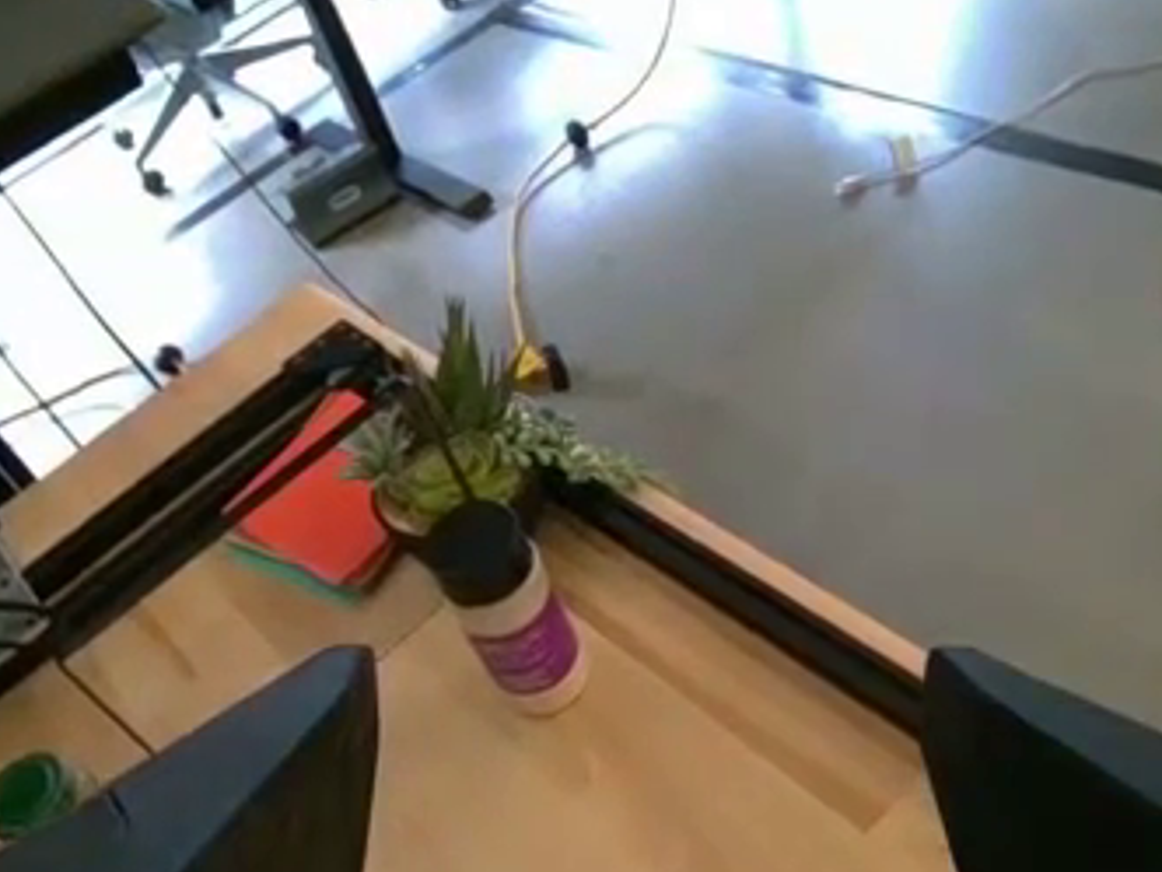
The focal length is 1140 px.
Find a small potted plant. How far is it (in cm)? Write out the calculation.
Pixel: (463, 407)
Edge pixels: (404, 545), (534, 403)
Apparent size = √((534 − 404)² + (545 − 403)²) = 193 px
Real size ≈ 11.6 cm
Depth = focal length × real size / apparent size = 1140 × 11.6 / 193 = 68.5 cm
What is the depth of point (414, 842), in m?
0.528
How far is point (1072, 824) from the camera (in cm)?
8.0
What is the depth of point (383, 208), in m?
2.681
